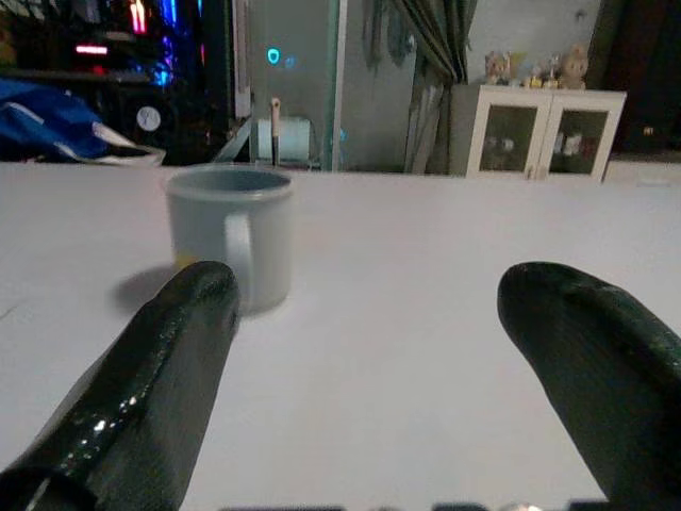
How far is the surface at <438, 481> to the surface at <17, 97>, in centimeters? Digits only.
96.0
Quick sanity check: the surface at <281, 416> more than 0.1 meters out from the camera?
yes
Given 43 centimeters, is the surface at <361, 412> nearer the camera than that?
yes
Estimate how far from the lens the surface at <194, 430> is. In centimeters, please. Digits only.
7.6
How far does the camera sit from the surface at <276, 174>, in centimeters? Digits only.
32.1
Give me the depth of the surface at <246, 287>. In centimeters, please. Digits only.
27.3
